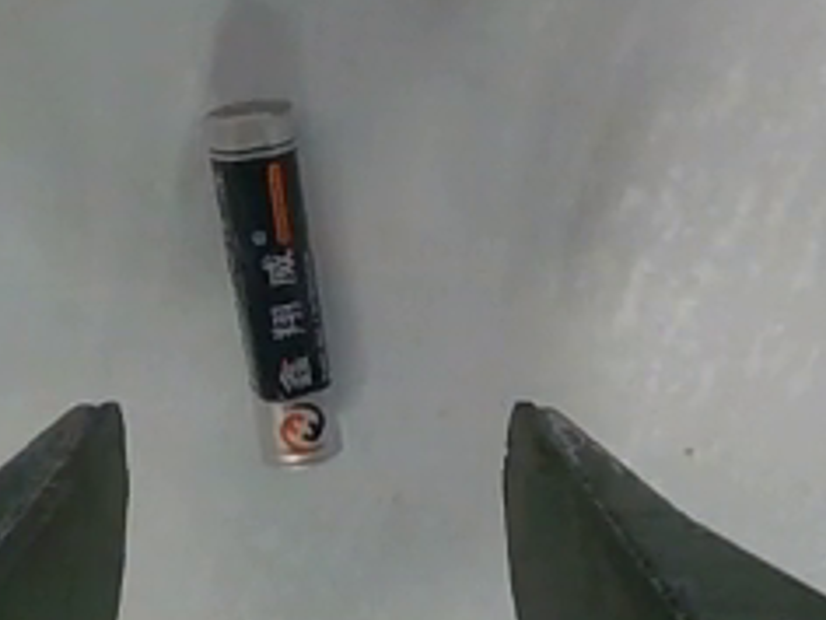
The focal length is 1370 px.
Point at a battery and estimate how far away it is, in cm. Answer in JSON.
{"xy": [250, 134], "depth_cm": 15.4}
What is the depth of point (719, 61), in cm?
15.8
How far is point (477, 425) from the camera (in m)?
0.172
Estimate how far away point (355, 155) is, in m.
0.162
